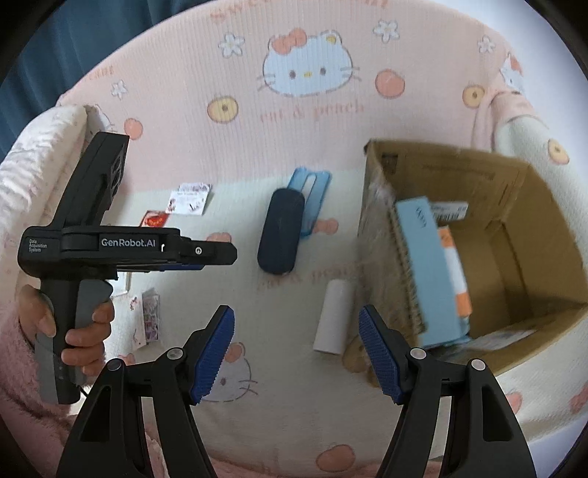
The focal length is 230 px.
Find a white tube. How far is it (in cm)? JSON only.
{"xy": [337, 306], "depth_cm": 27.3}
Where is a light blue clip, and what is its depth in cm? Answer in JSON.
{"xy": [315, 203], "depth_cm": 40.8}
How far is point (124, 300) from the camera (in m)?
0.355
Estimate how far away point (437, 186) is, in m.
0.246
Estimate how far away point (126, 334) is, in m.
0.319
